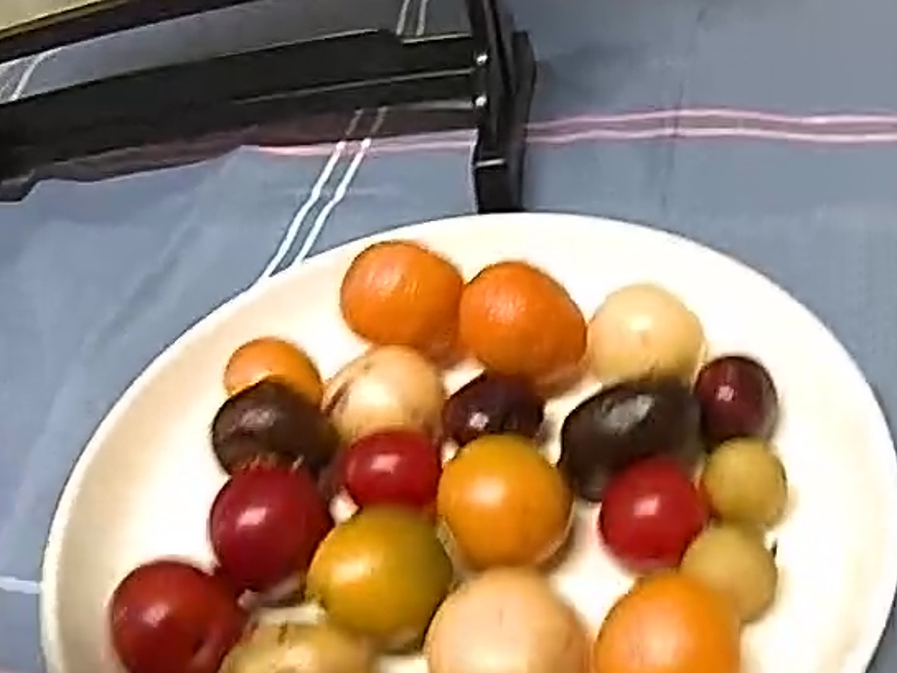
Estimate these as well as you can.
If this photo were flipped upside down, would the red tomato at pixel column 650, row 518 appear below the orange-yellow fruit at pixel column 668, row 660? yes
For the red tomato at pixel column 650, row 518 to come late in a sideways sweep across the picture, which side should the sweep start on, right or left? left
